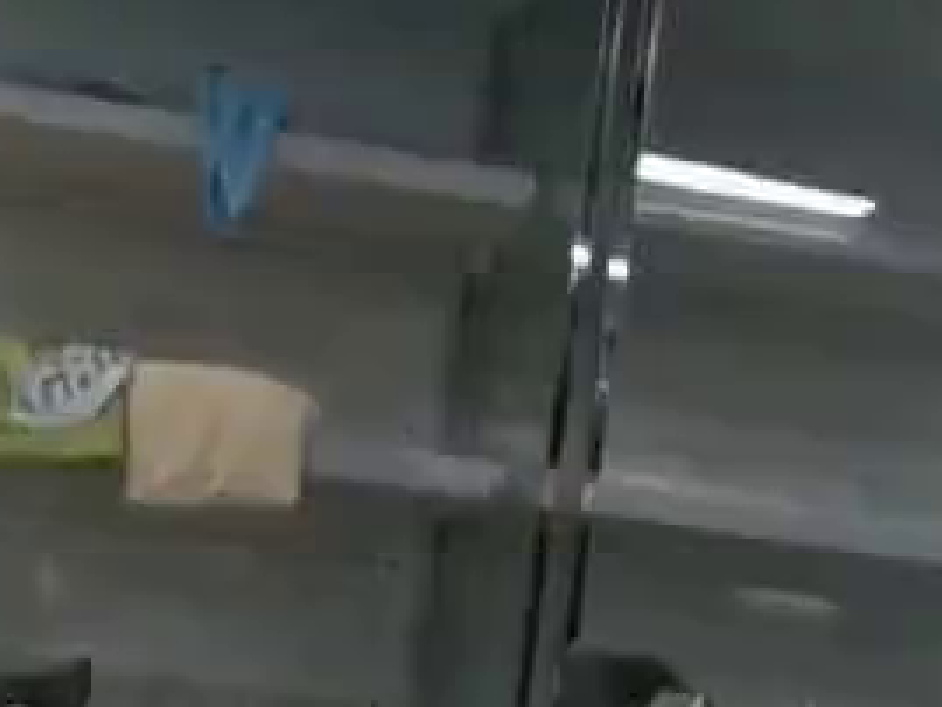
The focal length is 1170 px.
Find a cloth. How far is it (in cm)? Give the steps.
Position in the image: (222, 418)
Edge pixels: (131, 435), (306, 435)
Size in pixels = 306 - 131 = 175 px
True size ≈ 18.9 cm
Distance from the camera = focal length × true size / size in pixels = 1170 × 18.9 / 175 = 126.4 cm
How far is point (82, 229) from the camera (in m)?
1.649
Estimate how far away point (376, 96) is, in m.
1.697
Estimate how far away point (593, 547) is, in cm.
121.3
